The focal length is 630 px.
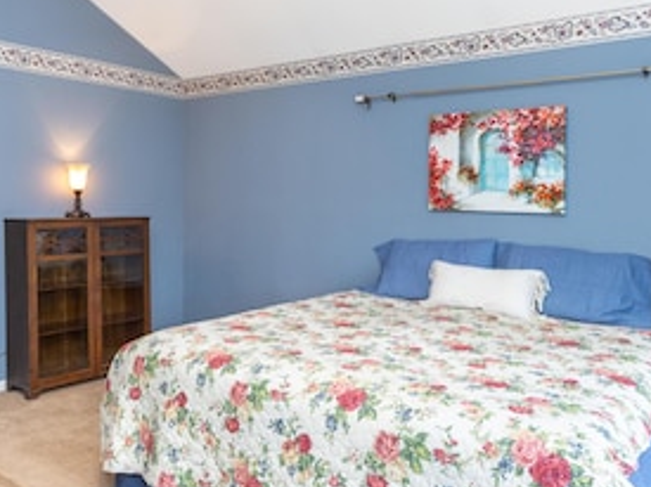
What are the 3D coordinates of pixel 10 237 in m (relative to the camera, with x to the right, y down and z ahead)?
(-2.04, -0.04, 3.88)

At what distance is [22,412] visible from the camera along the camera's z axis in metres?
3.56

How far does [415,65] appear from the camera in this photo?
393cm

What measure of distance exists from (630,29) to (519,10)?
1.79 feet

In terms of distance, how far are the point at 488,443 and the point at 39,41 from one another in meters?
3.77

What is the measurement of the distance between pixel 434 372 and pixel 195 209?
3367 millimetres

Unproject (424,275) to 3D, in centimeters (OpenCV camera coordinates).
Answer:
(54, 16, 368)

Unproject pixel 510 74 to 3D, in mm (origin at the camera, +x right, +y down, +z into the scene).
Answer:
(1015, -966, 3609)

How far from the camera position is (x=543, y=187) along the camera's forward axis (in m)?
3.50

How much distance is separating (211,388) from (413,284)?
174 centimetres

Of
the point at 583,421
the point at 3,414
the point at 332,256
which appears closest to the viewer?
the point at 583,421

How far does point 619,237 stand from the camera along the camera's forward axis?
3348 mm

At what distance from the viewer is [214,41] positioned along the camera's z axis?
14.4ft

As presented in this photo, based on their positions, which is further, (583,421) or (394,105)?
(394,105)

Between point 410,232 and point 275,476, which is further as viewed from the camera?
point 410,232

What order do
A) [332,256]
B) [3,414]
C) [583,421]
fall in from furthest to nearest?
[332,256] → [3,414] → [583,421]

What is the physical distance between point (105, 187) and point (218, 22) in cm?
147

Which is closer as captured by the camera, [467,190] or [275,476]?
[275,476]

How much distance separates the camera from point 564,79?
3408mm

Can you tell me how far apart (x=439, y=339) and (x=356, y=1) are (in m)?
2.13

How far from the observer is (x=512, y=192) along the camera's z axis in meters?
3.61

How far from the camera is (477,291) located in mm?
3304

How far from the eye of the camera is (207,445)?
2218 mm
